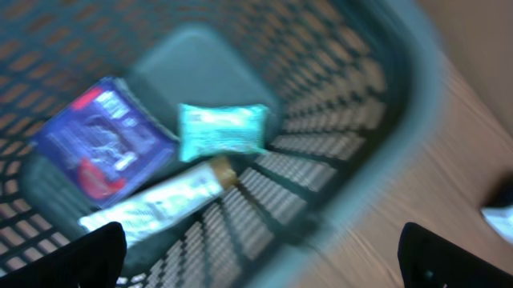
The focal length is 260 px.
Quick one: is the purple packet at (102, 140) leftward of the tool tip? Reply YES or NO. YES.
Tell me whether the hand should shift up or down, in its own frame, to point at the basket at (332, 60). To aim directly at the basket at (332, 60), the end effector must shift, in its own frame, up.
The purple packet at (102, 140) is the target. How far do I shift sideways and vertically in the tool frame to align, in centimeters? Move 19.7 cm to the left and 6.7 cm down.
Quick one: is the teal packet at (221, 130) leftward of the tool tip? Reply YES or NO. YES.
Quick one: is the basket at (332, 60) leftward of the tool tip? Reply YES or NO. NO.
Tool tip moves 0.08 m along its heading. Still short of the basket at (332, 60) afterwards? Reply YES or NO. YES.
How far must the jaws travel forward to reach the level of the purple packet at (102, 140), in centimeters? Estimated 22.6 cm.
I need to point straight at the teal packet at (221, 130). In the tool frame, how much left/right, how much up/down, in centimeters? To line the gripper up with the teal packet at (221, 130) in its own frame, it should move 5.4 cm to the left and 8.0 cm down.
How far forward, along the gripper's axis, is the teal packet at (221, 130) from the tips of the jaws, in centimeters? The teal packet at (221, 130): 28.9 cm.
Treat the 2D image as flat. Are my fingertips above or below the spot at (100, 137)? The fingertips appear below the spot at (100, 137) in the 2D image.
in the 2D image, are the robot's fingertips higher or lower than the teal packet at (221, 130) In the 2D image, the robot's fingertips appear lower than the teal packet at (221, 130).
